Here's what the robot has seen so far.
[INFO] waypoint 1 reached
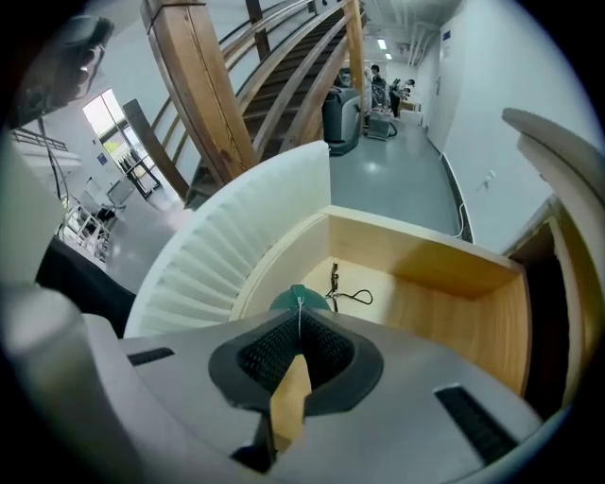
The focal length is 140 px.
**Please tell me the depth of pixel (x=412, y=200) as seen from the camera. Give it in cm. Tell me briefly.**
About 98.2 cm from the camera.

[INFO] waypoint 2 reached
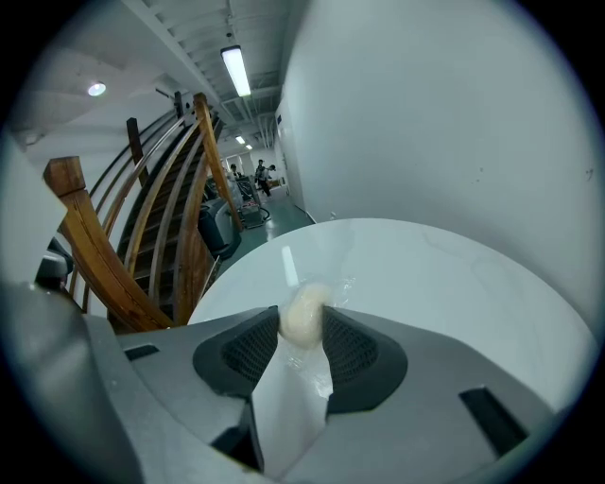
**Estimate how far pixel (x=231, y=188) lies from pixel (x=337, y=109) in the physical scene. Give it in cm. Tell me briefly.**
Around 220.7 cm, point to point.

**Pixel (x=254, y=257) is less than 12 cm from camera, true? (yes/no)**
no

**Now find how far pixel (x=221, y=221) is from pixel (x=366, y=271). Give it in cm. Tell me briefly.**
Best guess: 183.7 cm.

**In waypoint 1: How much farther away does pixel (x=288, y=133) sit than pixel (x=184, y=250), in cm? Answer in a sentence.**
My estimate is 79.5 cm.

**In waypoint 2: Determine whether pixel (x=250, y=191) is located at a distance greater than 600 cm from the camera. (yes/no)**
no

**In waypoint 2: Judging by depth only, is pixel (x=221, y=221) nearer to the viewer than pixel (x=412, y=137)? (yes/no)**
no

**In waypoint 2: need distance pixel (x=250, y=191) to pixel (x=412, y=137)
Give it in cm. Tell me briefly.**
Just about 343.4 cm.

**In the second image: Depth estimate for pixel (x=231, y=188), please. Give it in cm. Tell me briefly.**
Maybe 228.6 cm.

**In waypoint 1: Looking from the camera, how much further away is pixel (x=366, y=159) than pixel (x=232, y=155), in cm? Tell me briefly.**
97.6 cm, approximately.

